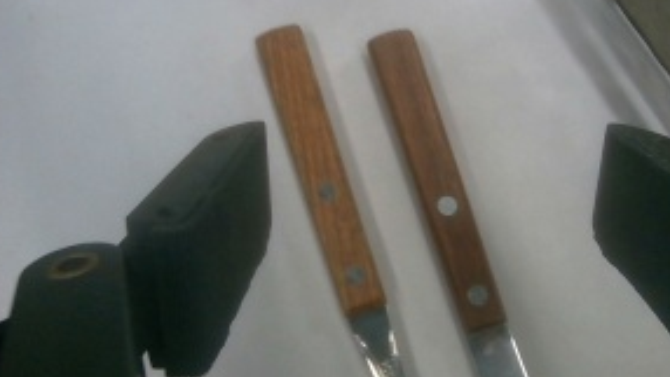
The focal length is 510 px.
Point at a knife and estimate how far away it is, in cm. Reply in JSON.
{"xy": [406, 85], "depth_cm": 16.7}
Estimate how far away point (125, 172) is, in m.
0.174
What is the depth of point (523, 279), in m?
0.157
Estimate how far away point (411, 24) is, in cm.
18.3
